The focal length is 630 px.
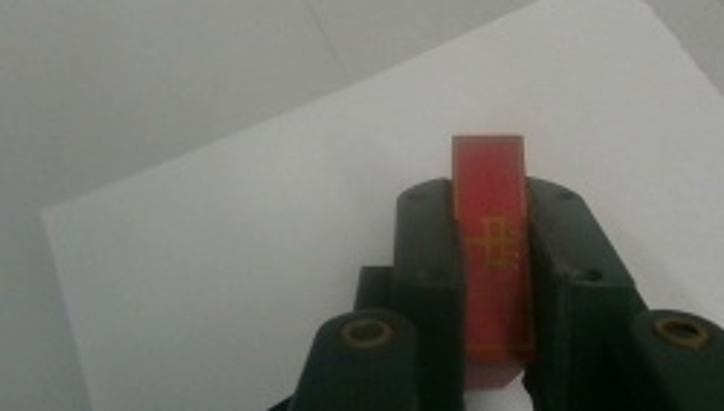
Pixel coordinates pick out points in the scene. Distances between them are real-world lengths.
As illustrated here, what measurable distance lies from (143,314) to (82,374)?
0.62 inches

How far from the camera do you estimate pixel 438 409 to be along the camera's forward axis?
0.253ft

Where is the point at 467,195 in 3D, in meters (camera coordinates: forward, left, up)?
(0.095, -0.016, 0.002)

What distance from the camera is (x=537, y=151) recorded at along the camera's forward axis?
0.444 ft

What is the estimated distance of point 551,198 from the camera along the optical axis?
96mm

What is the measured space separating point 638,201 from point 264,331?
3.22 inches

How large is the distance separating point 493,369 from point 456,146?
0.118 ft

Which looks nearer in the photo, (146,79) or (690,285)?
(690,285)

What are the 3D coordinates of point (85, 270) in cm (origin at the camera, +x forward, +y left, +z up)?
(13.7, 5.7, -1.3)

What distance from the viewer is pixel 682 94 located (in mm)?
136

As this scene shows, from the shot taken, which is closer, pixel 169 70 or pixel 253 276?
pixel 253 276

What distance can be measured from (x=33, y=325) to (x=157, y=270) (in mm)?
26

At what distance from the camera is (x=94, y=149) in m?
0.148

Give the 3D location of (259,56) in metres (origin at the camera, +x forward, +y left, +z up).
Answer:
(0.153, 0.024, 0.036)

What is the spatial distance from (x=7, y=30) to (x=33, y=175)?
42 millimetres

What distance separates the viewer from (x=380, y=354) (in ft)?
0.223

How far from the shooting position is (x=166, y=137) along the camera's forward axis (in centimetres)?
14.7

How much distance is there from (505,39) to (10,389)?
128 millimetres

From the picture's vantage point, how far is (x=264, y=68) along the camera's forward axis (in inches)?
5.97

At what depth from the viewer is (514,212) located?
0.305 feet
